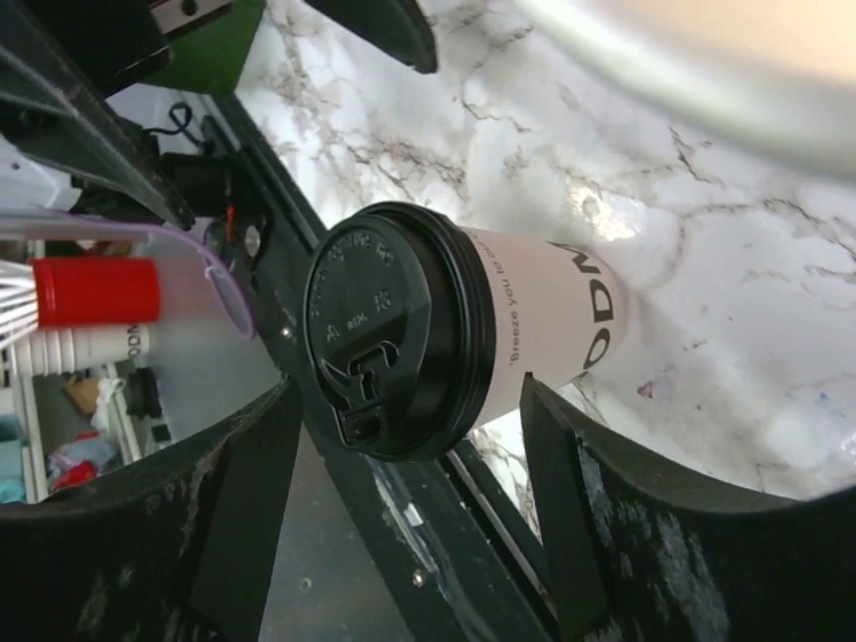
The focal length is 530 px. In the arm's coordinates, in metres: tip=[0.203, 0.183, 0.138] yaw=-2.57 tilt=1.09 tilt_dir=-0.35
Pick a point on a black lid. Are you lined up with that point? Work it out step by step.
Black lid: at (399, 331)
Going straight down, the gripper lands at: (420, 391)
Offset right in the picture ≈ -0.012 m
Offset up in the picture ≈ 0.016 m
Picture right, in the arm's axes = (cos(yaw), sin(yaw)) = (cos(-2.57), sin(-2.57)) = (-0.841, -0.541)
Picture up, in the arm's axes = (-sin(yaw), cos(yaw)) = (0.541, -0.841)
Move = offset right · picture right + offset up · picture up = -0.012 · (-0.841, -0.541) + 0.016 · (0.541, -0.841) = (0.019, -0.007) m
Target = tip + move = (0.203, 0.183) + (0.019, -0.007) = (0.222, 0.176) m
Distance to move = √(0.019² + (-0.007)²) = 0.02025 m
Lined up (within 0.02 m)? 0.02025 ≥ 0.02, so no
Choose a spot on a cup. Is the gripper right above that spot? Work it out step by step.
Cup: at (430, 313)
Going straight down, the gripper lands at: (420, 391)
Offset right in the picture ≈ 0.004 m
Offset up in the picture ≈ 0.023 m
Picture right, in the arm's axes = (cos(yaw), sin(yaw)) = (cos(-2.57), sin(-2.57)) = (-0.841, -0.541)
Picture up, in the arm's axes = (-sin(yaw), cos(yaw)) = (0.541, -0.841)
Move = offset right · picture right + offset up · picture up = 0.004 · (-0.841, -0.541) + 0.023 · (0.541, -0.841) = (0.009, -0.022) m
Target = tip + move = (0.203, 0.183) + (0.009, -0.022) = (0.212, 0.161) m
Distance to move = √(0.009² + (-0.022)²) = 0.024 m
Lined up (within 0.02 m)? 0.024 ≥ 0.02, so no
